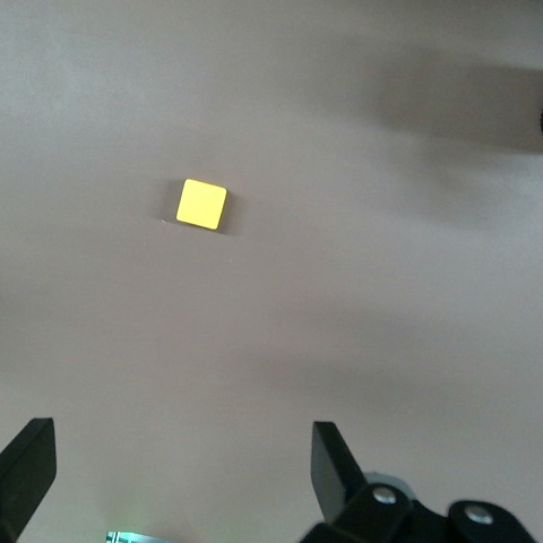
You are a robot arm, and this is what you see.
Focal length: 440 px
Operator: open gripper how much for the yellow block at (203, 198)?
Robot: Somewhere near 4.9 centimetres.
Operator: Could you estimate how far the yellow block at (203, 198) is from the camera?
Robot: Roughly 51.5 centimetres.
